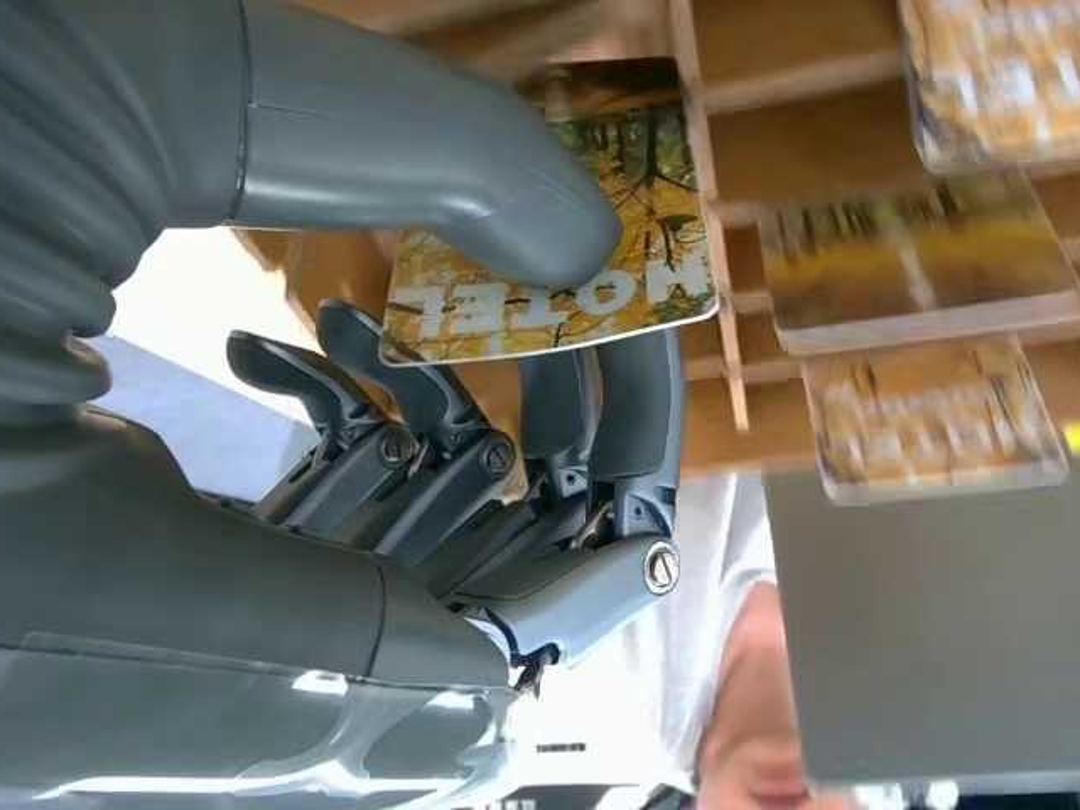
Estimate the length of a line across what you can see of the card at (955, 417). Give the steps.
Physical span ≈ 4.8 cm
Edge pixels: (816, 432), (1044, 409)
Apparent span = sqrt((1044 - 816)^2 + (432 - 409)^2) = 229 px
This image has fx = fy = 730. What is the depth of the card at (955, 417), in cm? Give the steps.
Distance = focal length * physical span / apparent span = 730 * 4.8 / 229 = 15.3 cm
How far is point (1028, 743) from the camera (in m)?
0.277
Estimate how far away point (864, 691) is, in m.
0.297
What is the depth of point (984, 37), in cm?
11.8
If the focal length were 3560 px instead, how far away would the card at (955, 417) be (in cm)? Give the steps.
Distance = focal length * physical span / apparent span = 3560 * 4.8 / 229 = 74.6 cm
